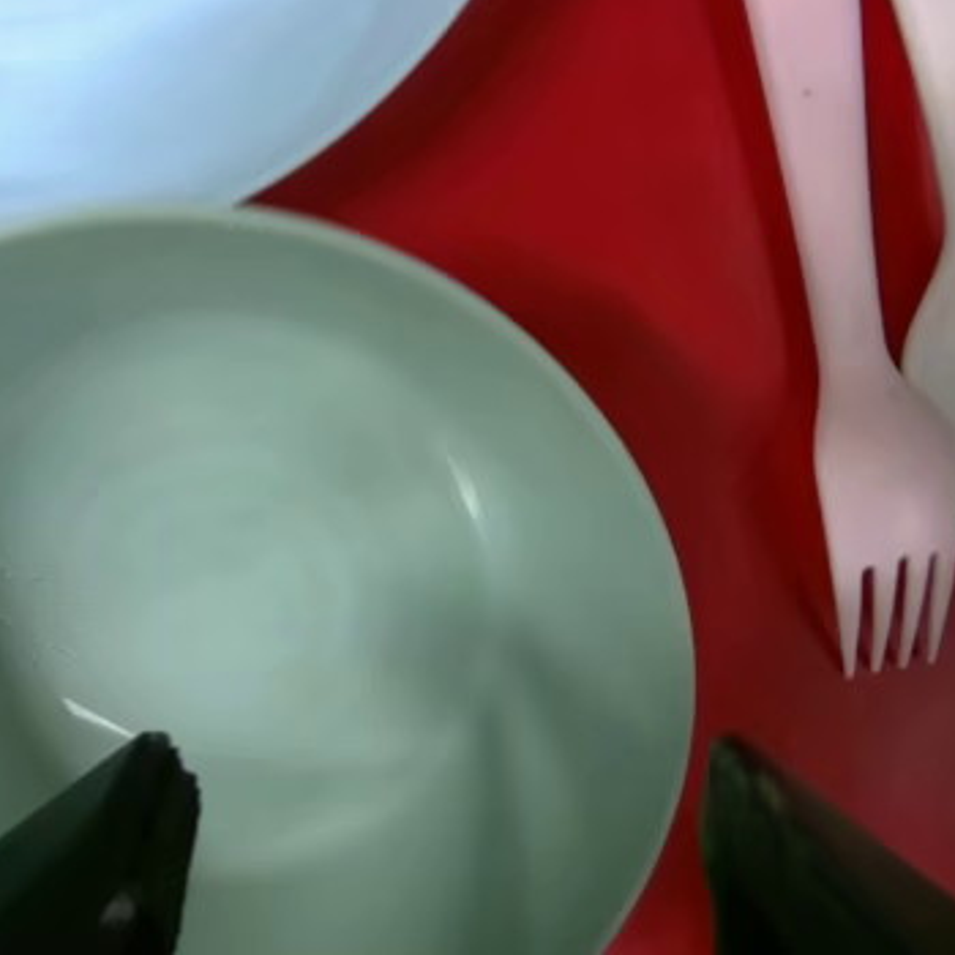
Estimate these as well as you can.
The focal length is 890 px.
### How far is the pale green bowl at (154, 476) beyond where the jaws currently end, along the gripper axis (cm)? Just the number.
6.0

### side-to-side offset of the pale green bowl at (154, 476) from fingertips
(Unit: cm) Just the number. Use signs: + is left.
4.8

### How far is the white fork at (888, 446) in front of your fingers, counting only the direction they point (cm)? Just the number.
6.4

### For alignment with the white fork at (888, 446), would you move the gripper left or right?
right

